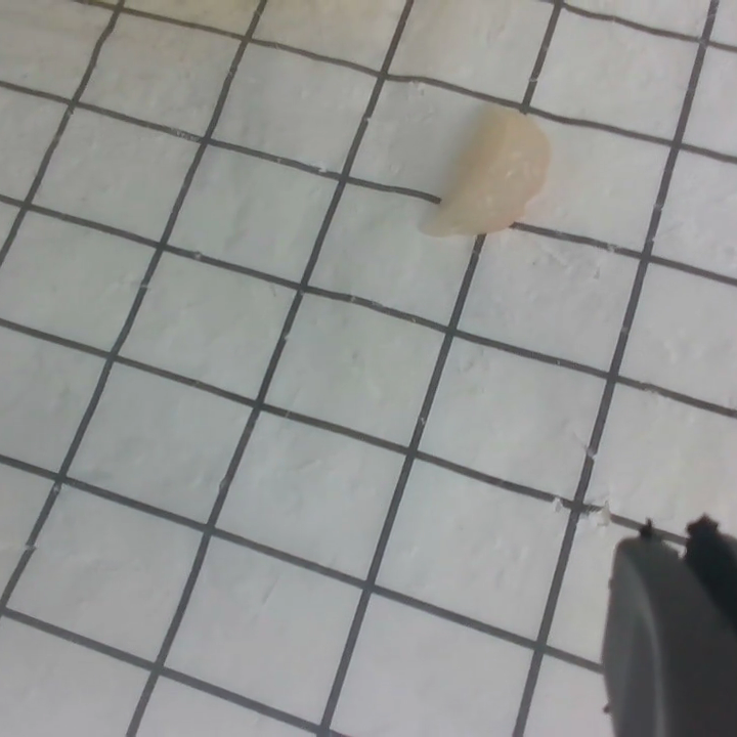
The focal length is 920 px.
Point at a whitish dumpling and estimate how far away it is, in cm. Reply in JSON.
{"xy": [491, 185], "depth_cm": 28.9}
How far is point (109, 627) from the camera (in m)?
0.27
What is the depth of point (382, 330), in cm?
28.1
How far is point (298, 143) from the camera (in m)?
0.30
